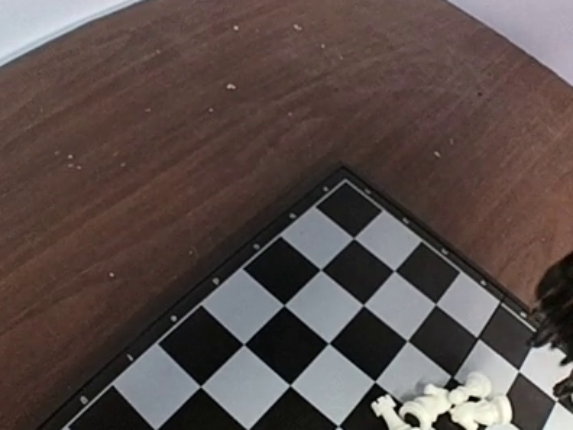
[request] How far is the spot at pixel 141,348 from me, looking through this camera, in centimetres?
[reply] Roughly 24 centimetres from the viewpoint.
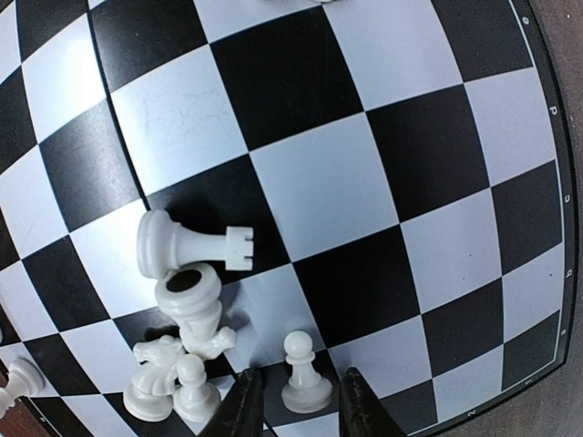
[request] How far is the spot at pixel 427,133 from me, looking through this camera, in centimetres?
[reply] Roughly 8 centimetres from the viewpoint.
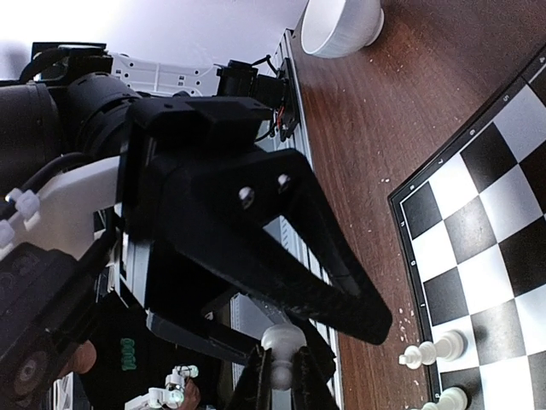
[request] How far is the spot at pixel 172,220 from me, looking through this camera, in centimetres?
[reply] Roughly 8 centimetres from the viewpoint.
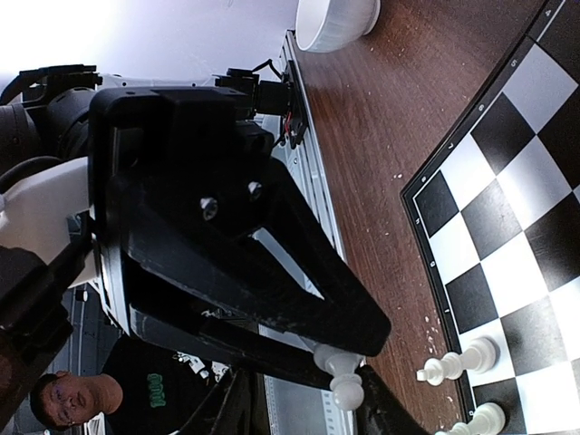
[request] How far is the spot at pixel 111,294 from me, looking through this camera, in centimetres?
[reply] Roughly 10 centimetres from the viewpoint.
